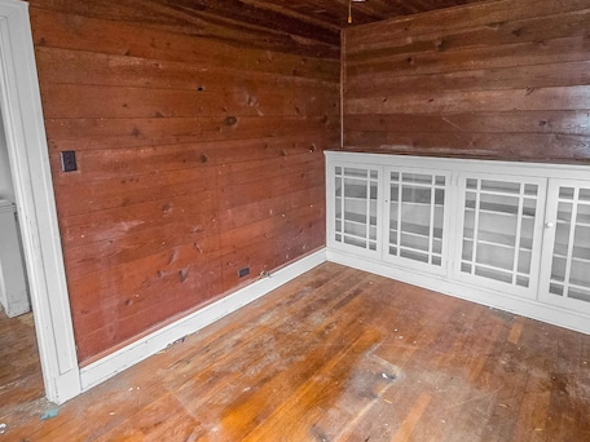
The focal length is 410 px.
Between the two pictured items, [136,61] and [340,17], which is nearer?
[136,61]

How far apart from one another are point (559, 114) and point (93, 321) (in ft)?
10.6

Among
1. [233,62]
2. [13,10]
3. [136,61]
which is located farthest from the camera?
[233,62]

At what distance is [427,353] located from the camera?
246 centimetres

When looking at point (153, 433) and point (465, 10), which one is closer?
point (153, 433)

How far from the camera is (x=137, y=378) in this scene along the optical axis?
7.68 ft

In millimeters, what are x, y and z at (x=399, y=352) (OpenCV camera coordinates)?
(638, 801, 2482)

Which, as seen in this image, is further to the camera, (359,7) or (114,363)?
(359,7)

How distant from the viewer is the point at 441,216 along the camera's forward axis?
3.22 metres

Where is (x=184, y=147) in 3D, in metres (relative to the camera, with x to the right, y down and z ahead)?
(-0.68, -0.45, 2.57)

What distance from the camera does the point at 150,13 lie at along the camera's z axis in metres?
2.27

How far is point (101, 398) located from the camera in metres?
2.18

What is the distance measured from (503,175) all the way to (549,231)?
480 millimetres

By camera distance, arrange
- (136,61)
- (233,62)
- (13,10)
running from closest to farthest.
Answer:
1. (13,10)
2. (136,61)
3. (233,62)

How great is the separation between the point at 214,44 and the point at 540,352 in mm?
2787

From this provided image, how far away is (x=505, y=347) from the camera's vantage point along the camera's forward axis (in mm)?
2503

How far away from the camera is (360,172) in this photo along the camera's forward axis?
366 centimetres

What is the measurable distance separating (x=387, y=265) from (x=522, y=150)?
1407 millimetres

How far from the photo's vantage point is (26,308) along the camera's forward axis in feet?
10.3

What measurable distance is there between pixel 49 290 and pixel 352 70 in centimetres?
299

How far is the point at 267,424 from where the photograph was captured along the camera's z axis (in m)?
1.95

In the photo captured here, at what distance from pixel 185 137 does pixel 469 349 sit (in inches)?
86.0

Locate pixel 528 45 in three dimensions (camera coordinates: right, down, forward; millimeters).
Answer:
(1629, -1222, 2813)
